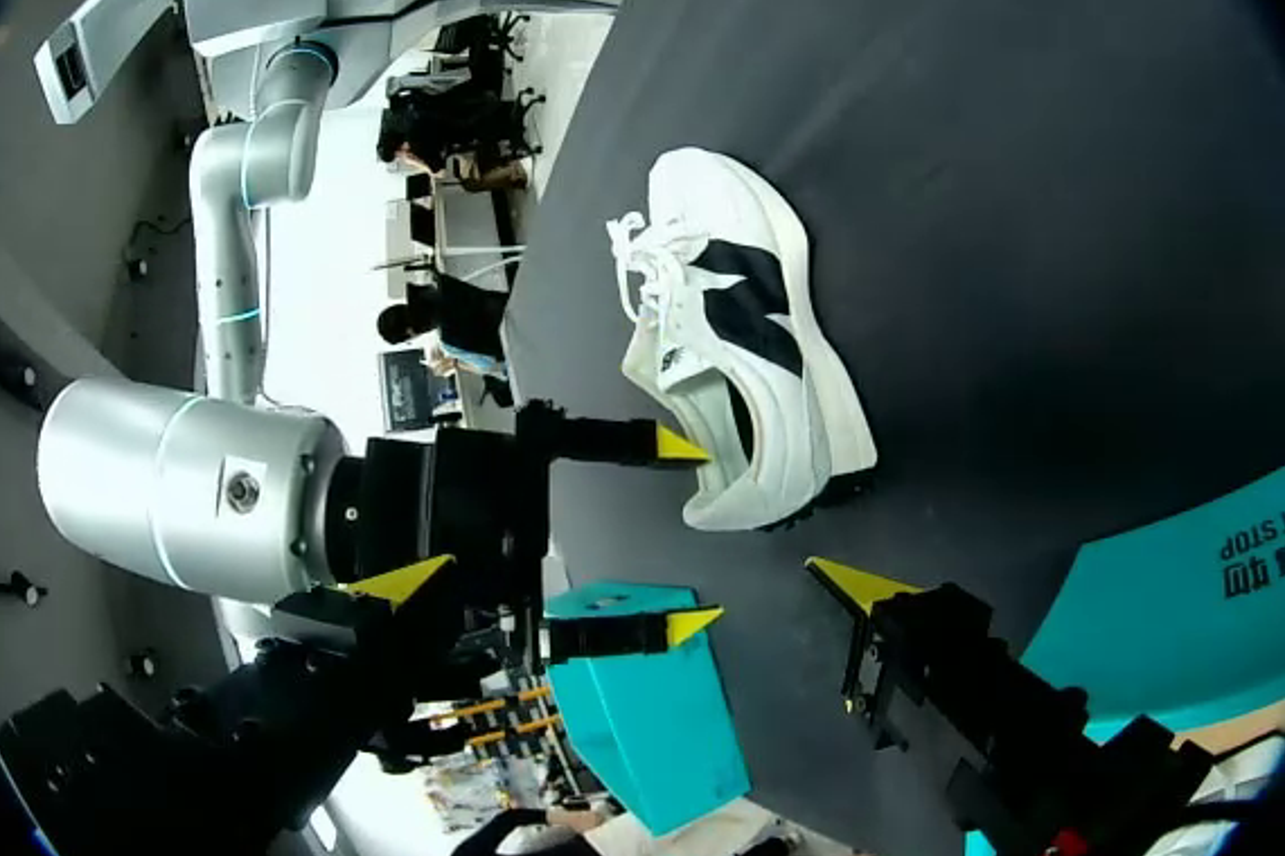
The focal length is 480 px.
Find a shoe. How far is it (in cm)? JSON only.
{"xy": [736, 363], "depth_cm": 26.3}
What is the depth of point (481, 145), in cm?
306.7
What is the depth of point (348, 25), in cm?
48.1
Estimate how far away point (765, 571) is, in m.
0.385
